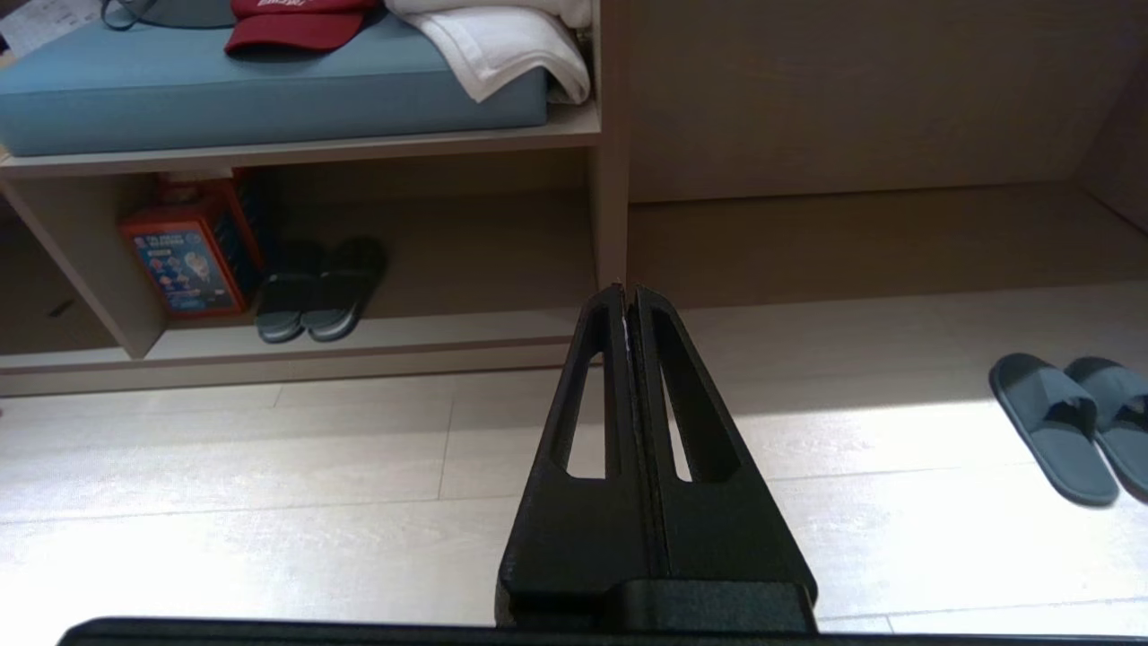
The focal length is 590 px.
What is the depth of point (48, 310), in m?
1.08
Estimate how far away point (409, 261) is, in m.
1.16
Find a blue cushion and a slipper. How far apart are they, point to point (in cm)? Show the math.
Blue cushion: at (141, 88), depth ≈ 71.8 cm
Slipper: at (1046, 402), depth ≈ 86.9 cm
Difference in the image plane ≈ 131.3 cm
Depth difference = 86.9 − 71.8 = 15.1 cm
Total distance = √(difference in the image plane² + depth difference²) = √(131.3² + 15.1²) = 132.2 cm
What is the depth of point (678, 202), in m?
1.41
